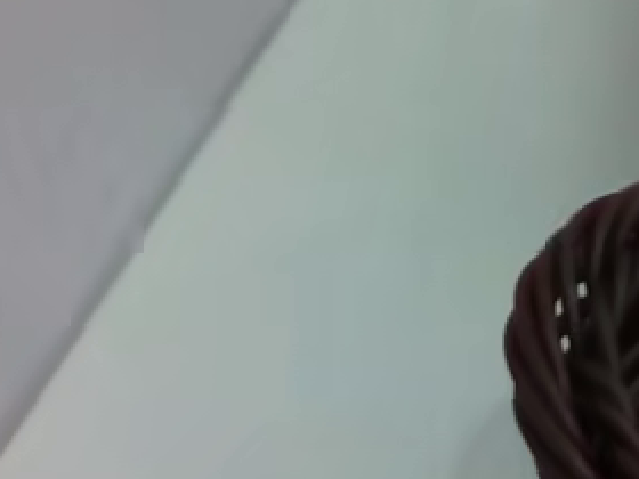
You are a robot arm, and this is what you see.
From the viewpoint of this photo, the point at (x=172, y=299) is 44 centimetres away.
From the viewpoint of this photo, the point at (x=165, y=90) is 50 centimetres away.
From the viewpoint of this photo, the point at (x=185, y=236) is 46 centimetres away.
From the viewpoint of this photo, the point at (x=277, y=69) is 50 centimetres away.
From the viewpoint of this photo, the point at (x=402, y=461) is 38 centimetres away.
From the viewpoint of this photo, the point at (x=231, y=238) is 45 centimetres away.
